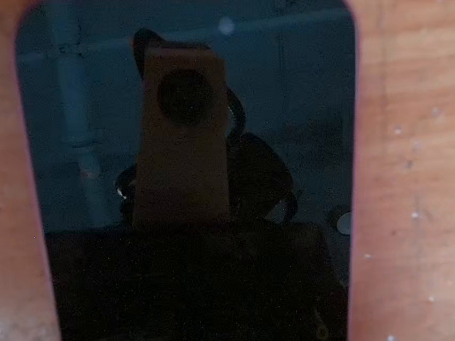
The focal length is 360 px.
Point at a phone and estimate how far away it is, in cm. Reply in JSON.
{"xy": [135, 89], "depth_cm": 7.5}
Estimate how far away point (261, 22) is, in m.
0.076
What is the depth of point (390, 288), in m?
0.098
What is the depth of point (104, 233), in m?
0.082
